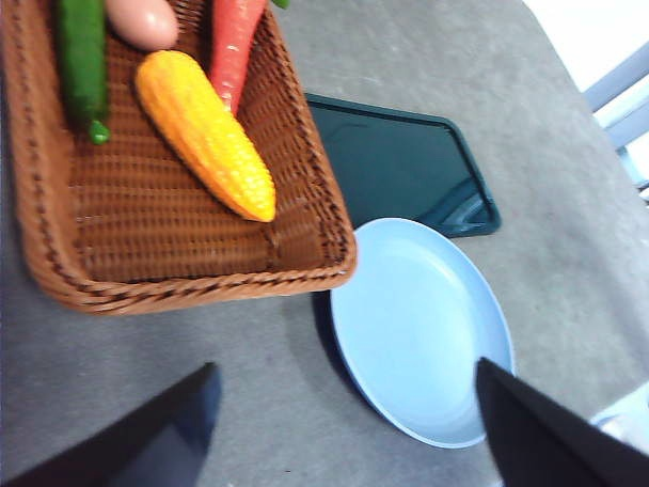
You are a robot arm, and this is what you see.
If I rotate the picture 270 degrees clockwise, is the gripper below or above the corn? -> above
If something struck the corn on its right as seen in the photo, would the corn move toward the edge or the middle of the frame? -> the edge
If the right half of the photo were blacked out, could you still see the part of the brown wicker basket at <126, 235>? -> yes
